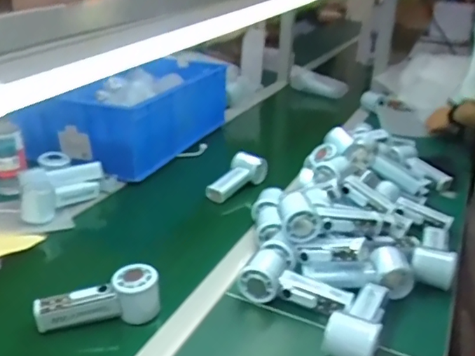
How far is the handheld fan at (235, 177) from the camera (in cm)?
101.2
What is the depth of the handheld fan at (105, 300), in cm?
64.6
